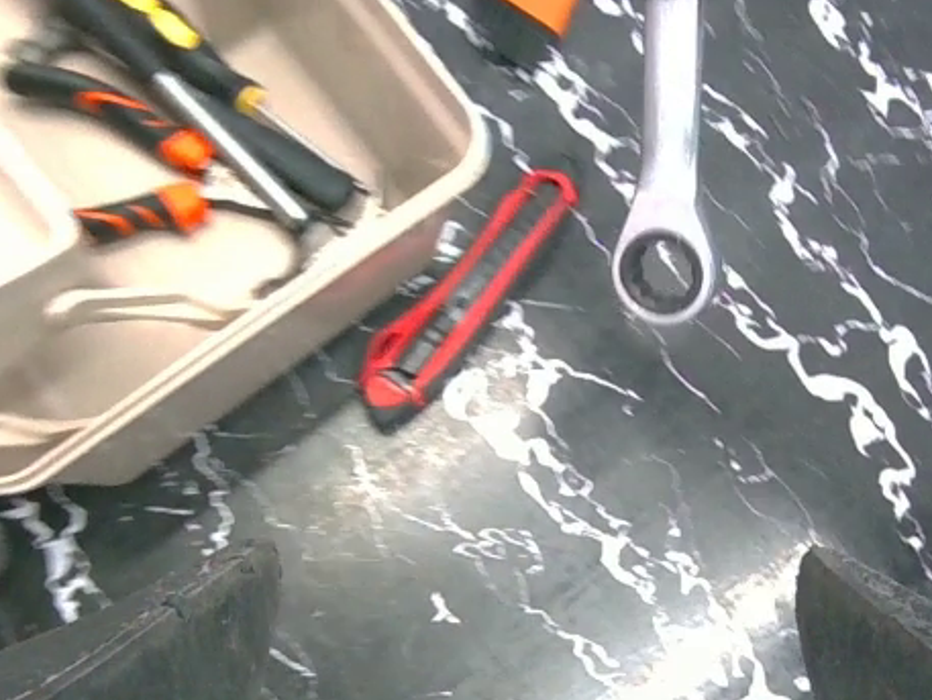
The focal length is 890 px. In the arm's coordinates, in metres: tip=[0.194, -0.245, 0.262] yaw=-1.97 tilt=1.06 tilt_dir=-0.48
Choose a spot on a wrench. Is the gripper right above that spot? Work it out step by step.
Wrench: pixel (674, 143)
Going straight down, the gripper lands at: (461, 597)
Gap right in the image ≈ 0.057 m
Gap up in the image ≈ 0.138 m
Image right, in the arm's axes = (cos(yaw), sin(yaw)) = (cos(-1.97), sin(-1.97)) = (-0.389, -0.921)
Image up, in the arm's axes = (-sin(yaw), cos(yaw)) = (0.921, -0.389)
Move = gap right × image right + gap up × image up = 0.057 × (-0.389, -0.921) + 0.138 × (0.921, -0.389) = (0.105, -0.106) m
Goal = tip + move = (0.194, -0.245) + (0.105, -0.106) = (0.299, -0.351) m
Length of the move = √(0.105² + (-0.106)²) = 0.149 m
Lined up (within 0.02 m)? 0.149 ≥ 0.02, so no
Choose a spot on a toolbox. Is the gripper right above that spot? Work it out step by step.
Toolbox: pixel (176, 319)
Going straight down, the gripper lands at: (461, 597)
Gap right in the image ≈ -0.099 m
Gap up in the image ≈ 0.086 m
Image right, in the arm's axes = (cos(yaw), sin(yaw)) = (cos(-1.97), sin(-1.97)) = (-0.389, -0.921)
Image up, in the arm's axes = (-sin(yaw), cos(yaw)) = (0.921, -0.389)
Move = gap right × image right + gap up × image up = -0.099 × (-0.389, -0.921) + 0.086 × (0.921, -0.389) = (0.118, 0.058) m
Goal = tip + move = (0.194, -0.245) + (0.118, 0.058) = (0.312, -0.187) m
Length of the move = √(0.118² + 0.058²) = 0.131 m
Lined up (within 0.02 m)? 0.131 ≥ 0.02, so no
